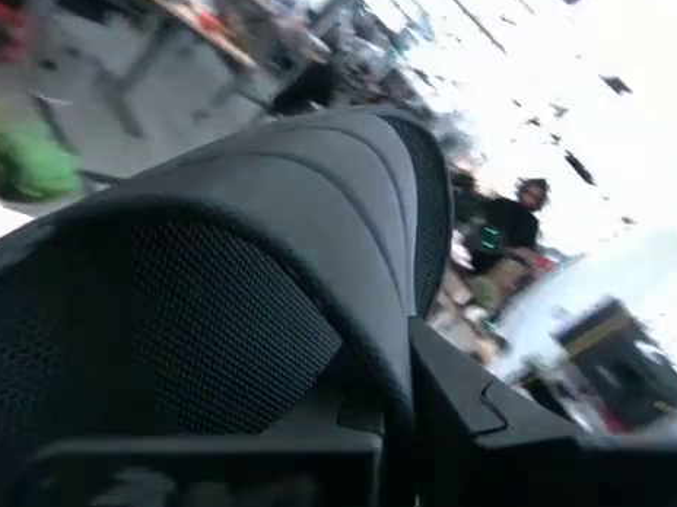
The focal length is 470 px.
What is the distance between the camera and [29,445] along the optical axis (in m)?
0.09

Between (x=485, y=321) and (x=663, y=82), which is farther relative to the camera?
(x=663, y=82)

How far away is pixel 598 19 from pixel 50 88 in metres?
3.58

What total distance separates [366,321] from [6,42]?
9.199 ft

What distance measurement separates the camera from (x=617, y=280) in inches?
112.96

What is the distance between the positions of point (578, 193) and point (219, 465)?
3704 mm

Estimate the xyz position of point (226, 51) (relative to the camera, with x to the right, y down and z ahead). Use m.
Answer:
(-0.615, -1.112, 2.608)

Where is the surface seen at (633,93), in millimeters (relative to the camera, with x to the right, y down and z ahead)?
(2018, -1092, 3191)

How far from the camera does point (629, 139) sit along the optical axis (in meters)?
3.17

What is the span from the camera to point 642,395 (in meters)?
2.17

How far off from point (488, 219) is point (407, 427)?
3.06 m

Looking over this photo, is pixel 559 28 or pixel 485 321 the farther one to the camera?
pixel 559 28

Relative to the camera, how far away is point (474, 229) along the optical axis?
2945 mm

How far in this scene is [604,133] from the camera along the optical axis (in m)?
3.26

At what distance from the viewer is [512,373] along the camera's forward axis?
2579mm

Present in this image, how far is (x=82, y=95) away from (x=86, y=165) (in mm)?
590

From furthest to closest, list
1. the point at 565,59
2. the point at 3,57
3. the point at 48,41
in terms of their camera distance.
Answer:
1. the point at 565,59
2. the point at 48,41
3. the point at 3,57

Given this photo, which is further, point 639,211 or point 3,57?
point 639,211

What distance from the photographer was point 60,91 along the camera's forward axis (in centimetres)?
243.4

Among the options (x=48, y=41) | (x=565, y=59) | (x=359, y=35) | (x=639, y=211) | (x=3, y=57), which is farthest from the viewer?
(x=359, y=35)

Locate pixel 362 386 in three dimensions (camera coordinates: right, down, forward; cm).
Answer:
(0.4, 2.0, 7.1)

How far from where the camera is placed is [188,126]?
3.41 m

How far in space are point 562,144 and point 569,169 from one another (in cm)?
18.9
